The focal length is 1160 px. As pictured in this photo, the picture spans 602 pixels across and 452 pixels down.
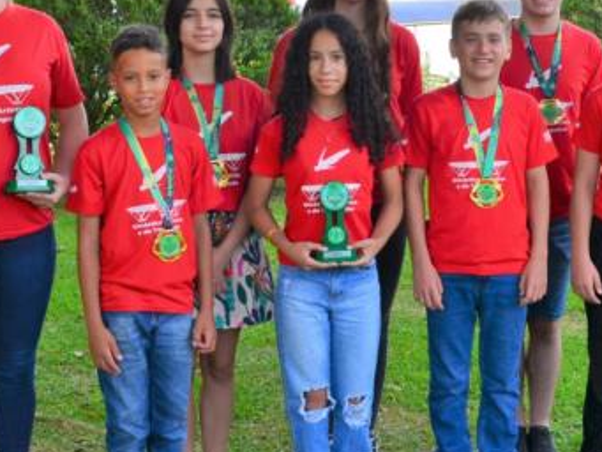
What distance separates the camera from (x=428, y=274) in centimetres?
372

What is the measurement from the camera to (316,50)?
3.58m

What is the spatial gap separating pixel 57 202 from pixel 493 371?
1503 mm

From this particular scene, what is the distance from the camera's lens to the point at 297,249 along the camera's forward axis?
3.60 meters

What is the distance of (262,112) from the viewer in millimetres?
3847

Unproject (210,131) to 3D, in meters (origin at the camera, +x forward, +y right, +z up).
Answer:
(3.78, -0.29, 0.31)

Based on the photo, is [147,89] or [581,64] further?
[581,64]

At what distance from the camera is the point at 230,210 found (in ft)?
12.5

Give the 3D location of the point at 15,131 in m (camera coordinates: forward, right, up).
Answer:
(3.44, -0.83, 0.28)

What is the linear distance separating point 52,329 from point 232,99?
10.5 feet

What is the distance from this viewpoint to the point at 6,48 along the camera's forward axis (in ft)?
11.4

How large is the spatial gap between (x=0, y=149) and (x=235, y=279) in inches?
34.2

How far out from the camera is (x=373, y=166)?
366cm

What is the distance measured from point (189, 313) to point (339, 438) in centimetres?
64

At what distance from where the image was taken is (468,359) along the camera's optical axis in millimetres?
3864

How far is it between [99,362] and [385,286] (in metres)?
1.10

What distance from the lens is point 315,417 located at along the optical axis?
3.71m

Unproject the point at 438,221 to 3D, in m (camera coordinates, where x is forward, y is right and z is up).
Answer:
(3.79, 0.45, 0.01)

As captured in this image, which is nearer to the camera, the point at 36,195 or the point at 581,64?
the point at 36,195

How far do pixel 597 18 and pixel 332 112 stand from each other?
31.3 feet
